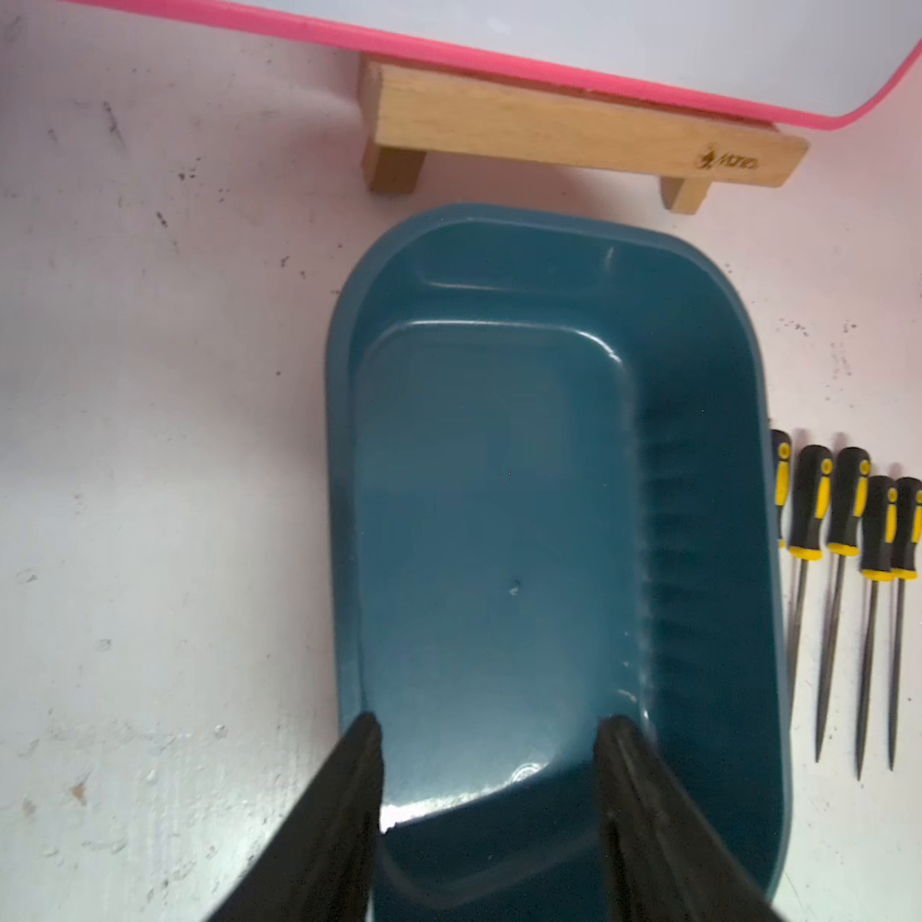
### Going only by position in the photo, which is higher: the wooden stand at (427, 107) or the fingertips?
the wooden stand at (427, 107)

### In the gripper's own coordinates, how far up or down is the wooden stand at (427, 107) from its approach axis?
up by 105mm

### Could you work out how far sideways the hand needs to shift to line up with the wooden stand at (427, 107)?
left by 18mm

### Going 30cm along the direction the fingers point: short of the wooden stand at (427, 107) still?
no

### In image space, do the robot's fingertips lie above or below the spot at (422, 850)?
above

